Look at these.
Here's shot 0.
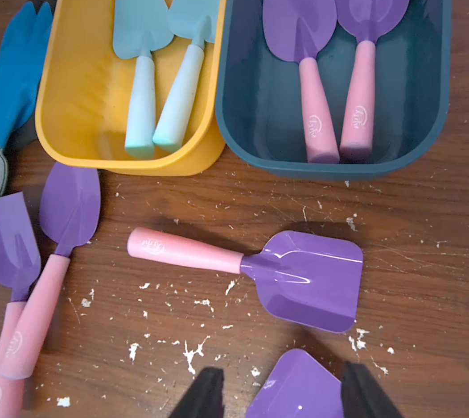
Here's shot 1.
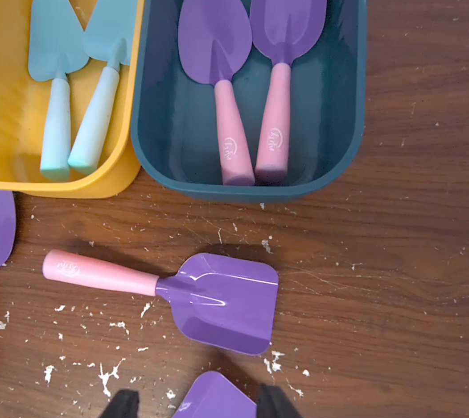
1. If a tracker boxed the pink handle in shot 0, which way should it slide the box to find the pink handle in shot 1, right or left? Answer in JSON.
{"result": "left"}
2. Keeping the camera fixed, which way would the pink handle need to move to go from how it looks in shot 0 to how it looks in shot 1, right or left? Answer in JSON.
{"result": "left"}
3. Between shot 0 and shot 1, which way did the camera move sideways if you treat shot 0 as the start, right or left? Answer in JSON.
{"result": "right"}
